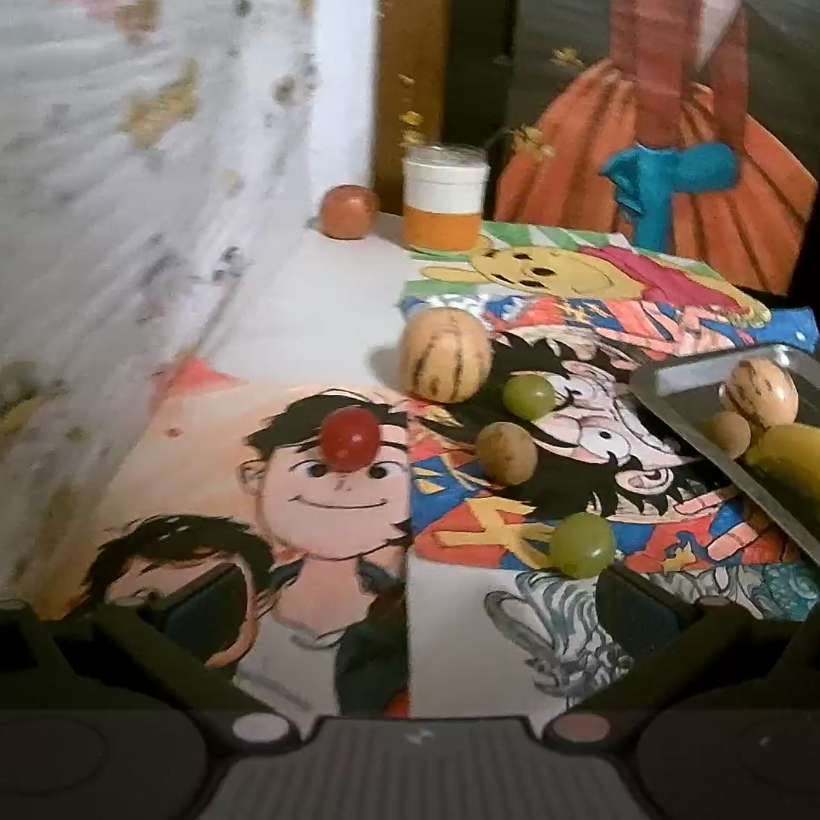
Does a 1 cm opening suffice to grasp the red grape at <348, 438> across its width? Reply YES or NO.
NO
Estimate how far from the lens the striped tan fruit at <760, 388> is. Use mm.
approximately 267 mm
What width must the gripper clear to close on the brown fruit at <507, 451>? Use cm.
approximately 3 cm
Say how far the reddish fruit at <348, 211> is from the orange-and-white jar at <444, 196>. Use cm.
approximately 10 cm
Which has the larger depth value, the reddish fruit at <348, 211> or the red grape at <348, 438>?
the reddish fruit
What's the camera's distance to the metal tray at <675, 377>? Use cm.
approximately 34 cm
